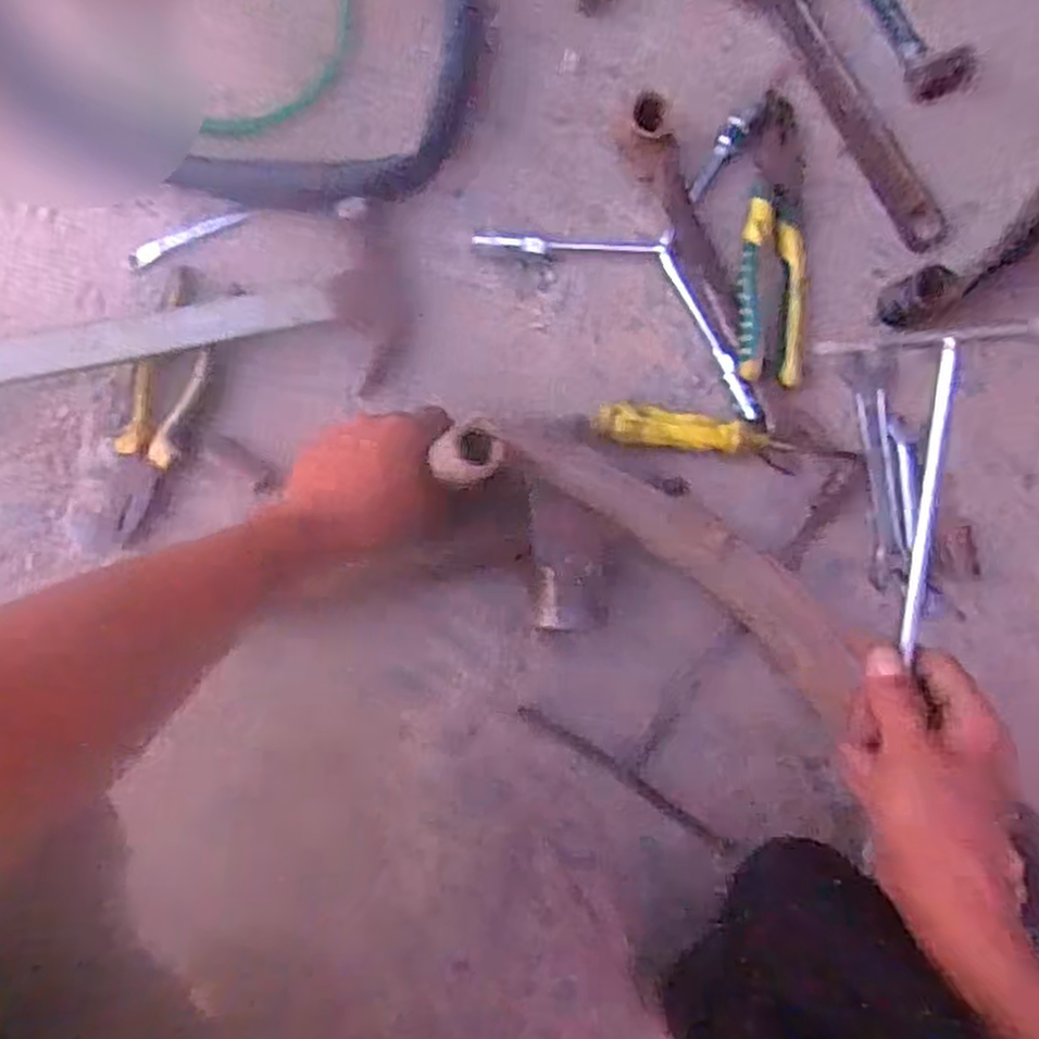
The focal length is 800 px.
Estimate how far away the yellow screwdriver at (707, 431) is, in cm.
55.6
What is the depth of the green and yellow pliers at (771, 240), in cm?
55.5
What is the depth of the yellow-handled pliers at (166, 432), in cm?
54.9
